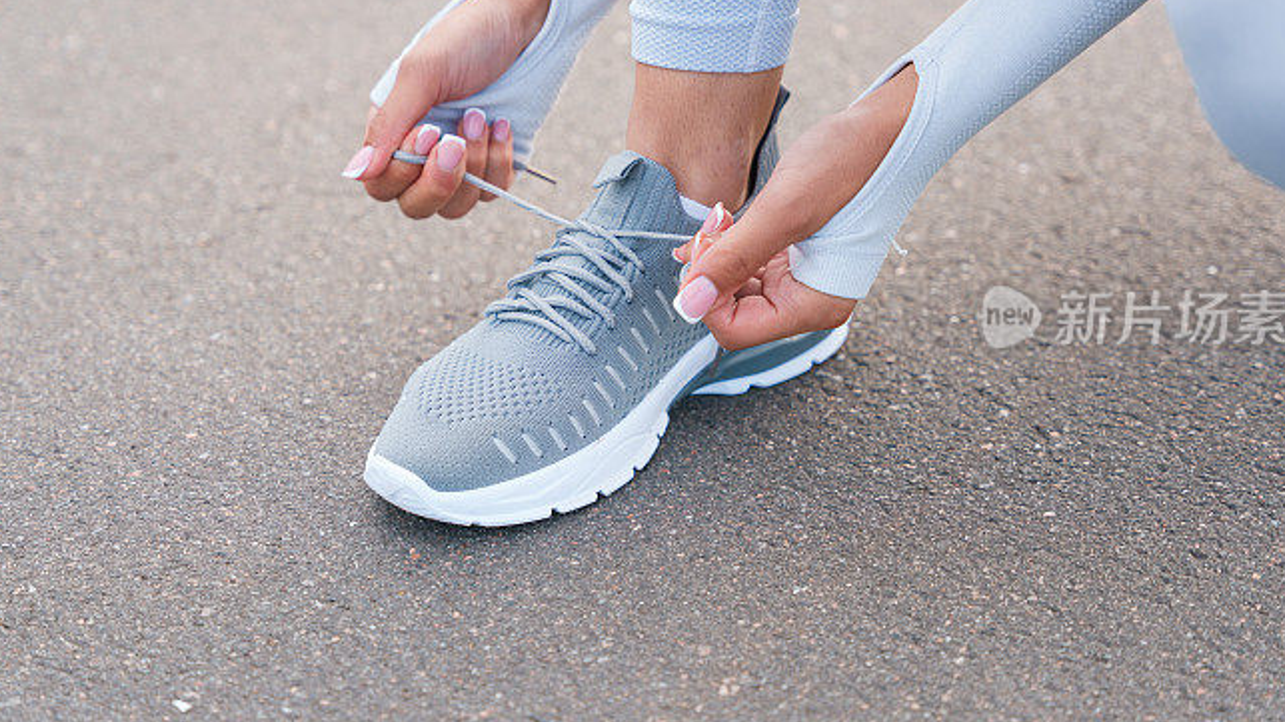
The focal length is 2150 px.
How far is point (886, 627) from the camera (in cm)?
95.4
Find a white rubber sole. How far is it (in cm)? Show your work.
Location: (584, 463)
Edges: (404, 511), (844, 339)
Apparent size = sqrt((844 - 404)^2 + (511 - 339)^2) = 472 px
True size: about 22.2 cm
Distance from the camera = focal length * true size / apparent size = 2150 * 22.2 / 472 = 101.1 cm
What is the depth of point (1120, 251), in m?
1.226
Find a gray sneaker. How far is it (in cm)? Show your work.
Location: (572, 371)
Edges: (400, 507), (772, 163)
Apparent size = sqrt((772 - 400)^2 + (507 - 163)^2) = 507 px
True size: about 24.3 cm
Distance from the camera = focal length * true size / apparent size = 2150 * 24.3 / 507 = 103.0 cm
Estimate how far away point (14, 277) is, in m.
1.212
